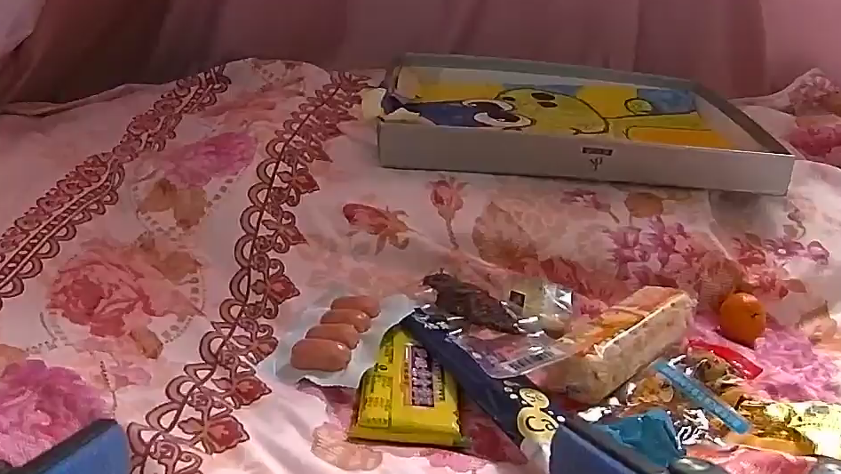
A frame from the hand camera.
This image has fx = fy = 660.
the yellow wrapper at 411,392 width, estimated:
0.051 m.
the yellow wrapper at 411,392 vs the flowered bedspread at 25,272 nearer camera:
The yellow wrapper.
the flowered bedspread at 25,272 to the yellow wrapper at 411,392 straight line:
0.261 m.
